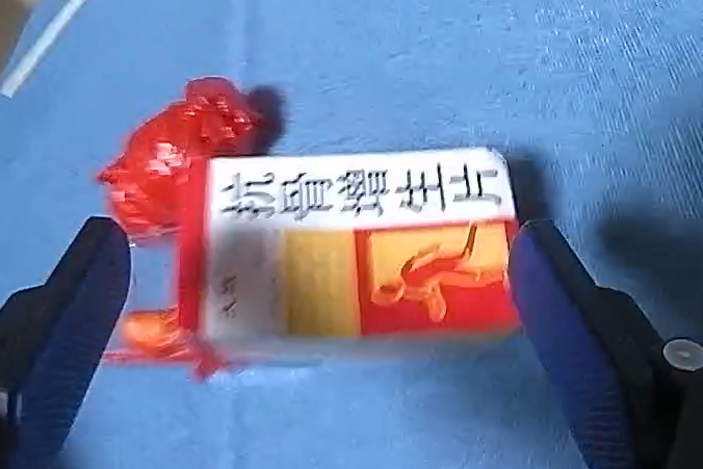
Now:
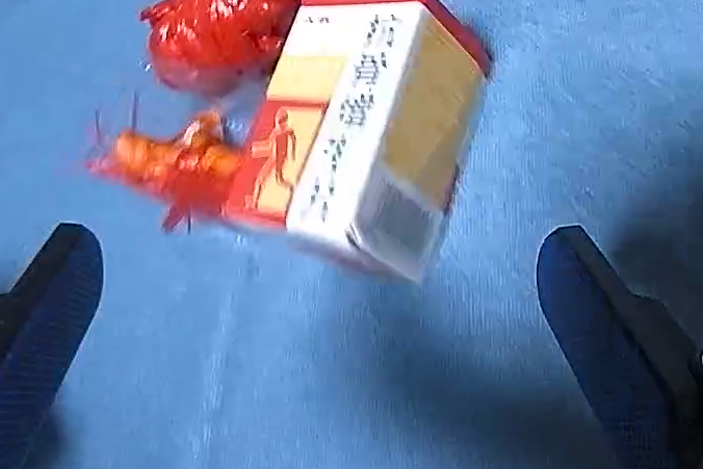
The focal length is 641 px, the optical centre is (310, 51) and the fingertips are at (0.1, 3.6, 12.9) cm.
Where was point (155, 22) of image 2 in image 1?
[112, 184]
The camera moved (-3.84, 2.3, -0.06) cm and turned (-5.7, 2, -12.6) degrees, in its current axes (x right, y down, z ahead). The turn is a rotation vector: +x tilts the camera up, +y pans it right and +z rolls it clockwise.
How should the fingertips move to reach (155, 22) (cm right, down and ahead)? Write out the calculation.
Same point in image 1: (112, 184)
Lens distortion: too large to triangulate
Depth ≈ 27.4 cm
Right of the camera ≈ -6.8 cm
Down from the camera ≈ -1.3 cm
From the fingertips = (right, down, depth) − fingertips = (-6.8, -1.3, 27.4) − (0.1, 3.6, 12.9) = (-6.9, -4.9, 14.5) cm
Between the fingers? no
